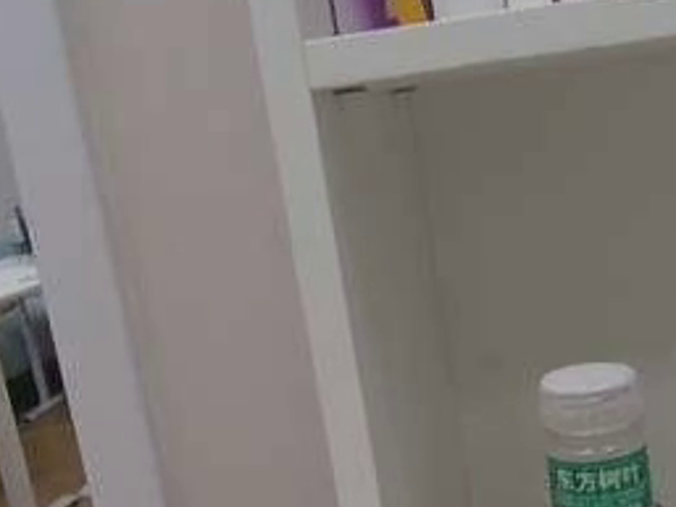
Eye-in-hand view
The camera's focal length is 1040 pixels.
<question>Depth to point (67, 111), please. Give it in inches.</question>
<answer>Point (67, 111) sits about 26.7 inches away.</answer>
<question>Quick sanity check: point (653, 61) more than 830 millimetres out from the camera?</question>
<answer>no</answer>
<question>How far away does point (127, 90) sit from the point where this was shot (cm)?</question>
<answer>It's roughly 67.4 centimetres from the lens.</answer>
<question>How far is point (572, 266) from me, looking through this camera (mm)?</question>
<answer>Maybe 626 millimetres.</answer>
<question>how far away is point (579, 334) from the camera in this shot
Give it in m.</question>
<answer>That's 0.632 metres.</answer>
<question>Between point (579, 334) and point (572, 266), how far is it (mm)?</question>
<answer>Estimated: 44 millimetres.</answer>
